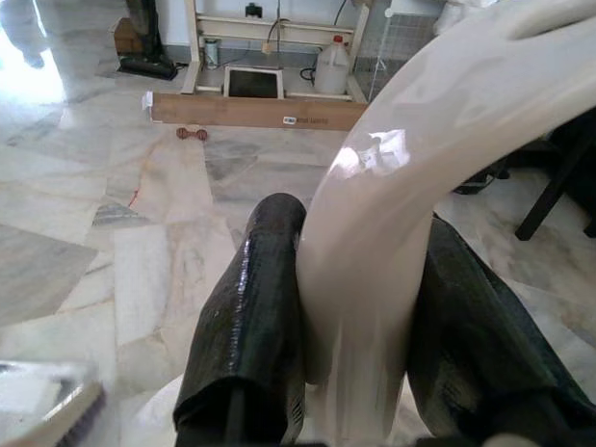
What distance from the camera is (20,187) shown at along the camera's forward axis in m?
1.112

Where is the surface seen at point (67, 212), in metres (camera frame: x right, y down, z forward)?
(-0.629, -0.031, 1.058)

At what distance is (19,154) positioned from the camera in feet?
4.004

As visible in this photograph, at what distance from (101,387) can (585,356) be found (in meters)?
1.058

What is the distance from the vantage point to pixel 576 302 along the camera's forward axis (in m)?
1.020

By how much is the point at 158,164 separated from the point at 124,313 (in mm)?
559

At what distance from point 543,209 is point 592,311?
0.966 ft

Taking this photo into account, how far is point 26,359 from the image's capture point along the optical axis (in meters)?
0.770

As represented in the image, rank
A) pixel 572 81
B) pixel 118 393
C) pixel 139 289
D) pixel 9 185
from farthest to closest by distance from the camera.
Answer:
pixel 9 185 > pixel 139 289 > pixel 118 393 > pixel 572 81

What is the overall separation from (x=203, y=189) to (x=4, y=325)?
587 mm

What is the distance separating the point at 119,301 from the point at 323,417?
913mm

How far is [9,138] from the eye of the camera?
1.278 m

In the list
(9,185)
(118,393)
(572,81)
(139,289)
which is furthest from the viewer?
(9,185)

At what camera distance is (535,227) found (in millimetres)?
1149

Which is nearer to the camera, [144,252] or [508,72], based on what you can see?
[508,72]

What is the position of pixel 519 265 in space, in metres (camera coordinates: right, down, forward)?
(0.630, 0.119, 1.095)

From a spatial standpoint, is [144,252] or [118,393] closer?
[118,393]

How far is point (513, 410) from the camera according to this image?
0.238 ft

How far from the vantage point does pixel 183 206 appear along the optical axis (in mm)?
1120

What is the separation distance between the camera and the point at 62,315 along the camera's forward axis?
0.843m

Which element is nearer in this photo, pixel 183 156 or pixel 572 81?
pixel 572 81

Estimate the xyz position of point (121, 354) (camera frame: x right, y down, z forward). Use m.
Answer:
(-0.362, 0.267, 0.796)

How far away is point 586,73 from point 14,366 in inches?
37.90
